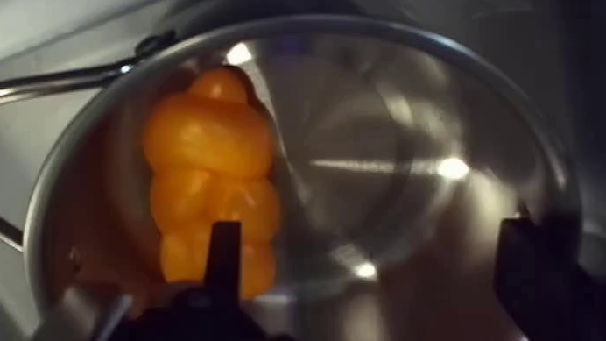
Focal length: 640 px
Distance of point (219,201) from the lens?
166 mm
Which is further into the scene, point (391,330) or point (589,309)?
point (391,330)
Hey, which is nearer the camera, point (210,308) or point (555,277)?
point (210,308)
How far into the scene is point (530,315), counting from the camera?
152 mm
